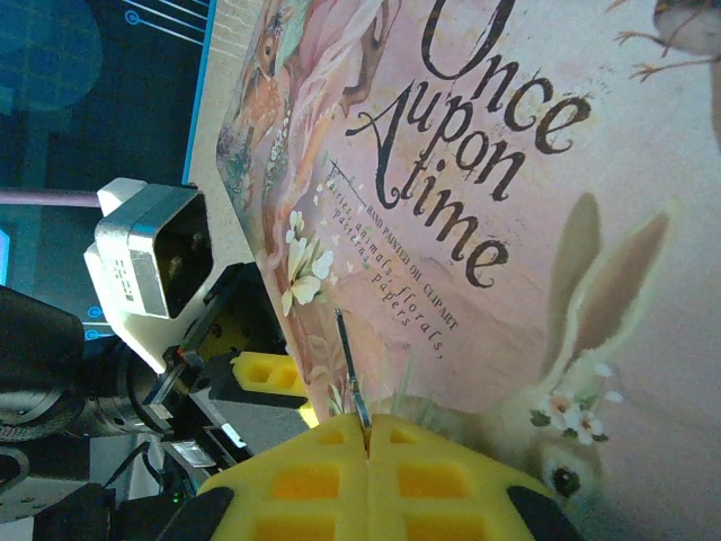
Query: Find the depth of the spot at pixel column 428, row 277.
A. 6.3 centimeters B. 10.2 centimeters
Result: B
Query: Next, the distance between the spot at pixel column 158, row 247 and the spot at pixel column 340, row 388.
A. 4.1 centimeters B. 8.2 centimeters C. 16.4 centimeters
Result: B
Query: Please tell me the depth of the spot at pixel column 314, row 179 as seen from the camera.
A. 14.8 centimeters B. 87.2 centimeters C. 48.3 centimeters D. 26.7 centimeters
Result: A
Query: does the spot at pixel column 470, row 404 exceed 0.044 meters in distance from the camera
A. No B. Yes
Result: B
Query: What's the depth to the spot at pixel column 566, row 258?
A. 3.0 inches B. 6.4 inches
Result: A
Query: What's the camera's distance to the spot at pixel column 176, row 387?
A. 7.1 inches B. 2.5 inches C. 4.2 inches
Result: A
